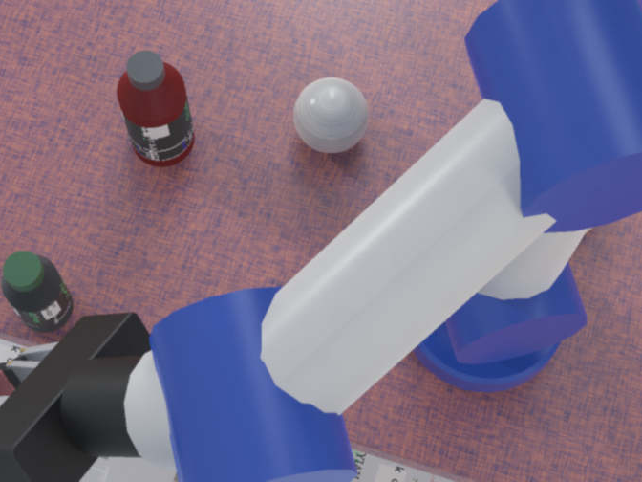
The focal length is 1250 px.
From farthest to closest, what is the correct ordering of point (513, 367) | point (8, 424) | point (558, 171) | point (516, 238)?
point (513, 367) > point (8, 424) > point (516, 238) > point (558, 171)

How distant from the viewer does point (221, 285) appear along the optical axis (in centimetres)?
108.4

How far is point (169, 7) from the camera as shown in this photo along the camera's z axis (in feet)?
3.883

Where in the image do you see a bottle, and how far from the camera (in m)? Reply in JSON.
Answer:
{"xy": [156, 110], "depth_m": 1.032}

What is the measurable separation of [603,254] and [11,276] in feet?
1.653

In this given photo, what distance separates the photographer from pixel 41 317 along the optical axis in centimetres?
103.0

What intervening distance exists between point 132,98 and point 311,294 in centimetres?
37.4

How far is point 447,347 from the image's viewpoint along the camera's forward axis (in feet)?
3.375

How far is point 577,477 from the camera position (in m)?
1.026

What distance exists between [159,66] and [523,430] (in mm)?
424

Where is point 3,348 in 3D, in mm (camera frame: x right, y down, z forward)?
(-469, 159, 1846)

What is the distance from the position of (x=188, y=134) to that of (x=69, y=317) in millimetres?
190

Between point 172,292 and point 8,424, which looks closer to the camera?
point 8,424

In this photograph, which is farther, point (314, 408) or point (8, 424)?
point (8, 424)

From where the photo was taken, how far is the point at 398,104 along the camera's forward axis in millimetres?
1148

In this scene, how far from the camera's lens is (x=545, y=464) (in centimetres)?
103.0

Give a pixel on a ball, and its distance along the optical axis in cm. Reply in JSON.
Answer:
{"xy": [331, 115], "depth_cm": 107.3}

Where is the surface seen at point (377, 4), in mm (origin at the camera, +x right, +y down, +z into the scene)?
(54, -224, 1186)

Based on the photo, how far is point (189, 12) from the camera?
3.876 feet
